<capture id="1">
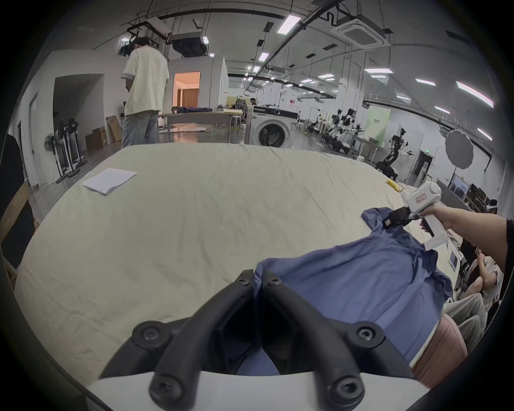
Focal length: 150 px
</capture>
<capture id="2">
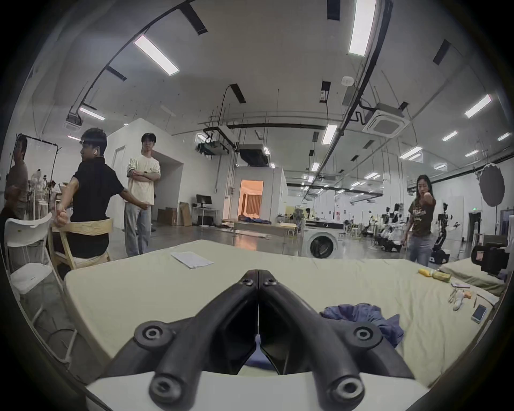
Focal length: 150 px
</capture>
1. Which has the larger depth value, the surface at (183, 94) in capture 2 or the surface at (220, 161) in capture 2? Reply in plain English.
My answer is the surface at (220, 161) in capture 2.
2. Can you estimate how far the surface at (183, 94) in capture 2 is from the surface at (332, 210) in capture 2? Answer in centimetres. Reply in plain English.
Somewhere around 963.7 cm.
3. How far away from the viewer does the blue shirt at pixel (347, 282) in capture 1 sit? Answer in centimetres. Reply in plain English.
The depth is 17.2 cm.
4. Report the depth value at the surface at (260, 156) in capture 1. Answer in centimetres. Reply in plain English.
It's roughly 72.3 cm from the lens.
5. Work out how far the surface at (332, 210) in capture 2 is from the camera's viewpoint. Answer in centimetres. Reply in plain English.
Maybe 817.8 cm.
